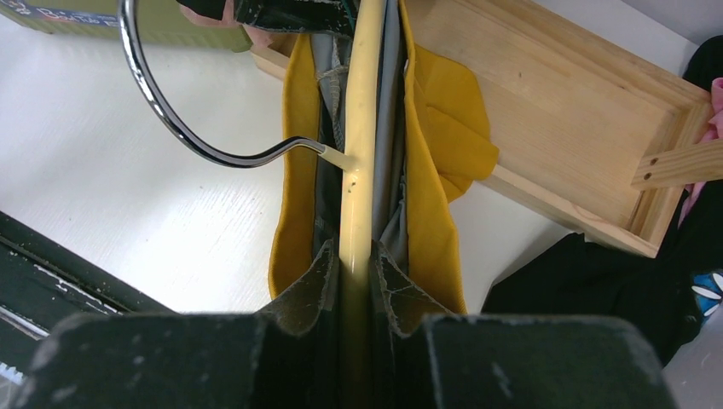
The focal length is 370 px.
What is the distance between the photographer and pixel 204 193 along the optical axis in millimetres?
478

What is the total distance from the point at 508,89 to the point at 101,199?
56.3 cm

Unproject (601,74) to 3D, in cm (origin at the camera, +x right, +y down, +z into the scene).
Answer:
(32.6, -17.7, 49.2)

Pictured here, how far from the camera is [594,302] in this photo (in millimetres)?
455

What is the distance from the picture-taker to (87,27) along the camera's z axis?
44.2cm

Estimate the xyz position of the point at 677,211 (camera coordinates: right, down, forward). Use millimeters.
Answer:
(410, 8, 471)

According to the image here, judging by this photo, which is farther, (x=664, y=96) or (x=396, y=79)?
(x=664, y=96)

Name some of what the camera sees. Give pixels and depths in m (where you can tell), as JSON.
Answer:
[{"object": "cream hanger", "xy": [361, 128]}, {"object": "metal hook", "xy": [161, 110]}, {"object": "wooden tray", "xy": [554, 110], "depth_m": 0.513}]

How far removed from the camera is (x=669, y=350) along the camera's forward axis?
45.2 cm

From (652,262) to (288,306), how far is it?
541 mm

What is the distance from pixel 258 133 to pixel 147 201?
168mm

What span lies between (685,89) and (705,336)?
31.5cm

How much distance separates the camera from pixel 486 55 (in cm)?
51.5

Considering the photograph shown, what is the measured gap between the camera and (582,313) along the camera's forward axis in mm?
456

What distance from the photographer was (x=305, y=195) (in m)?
0.18

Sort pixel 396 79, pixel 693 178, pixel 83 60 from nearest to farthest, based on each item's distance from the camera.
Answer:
pixel 396 79, pixel 693 178, pixel 83 60

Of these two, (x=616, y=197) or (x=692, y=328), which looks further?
(x=616, y=197)

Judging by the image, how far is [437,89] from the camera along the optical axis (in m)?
0.45
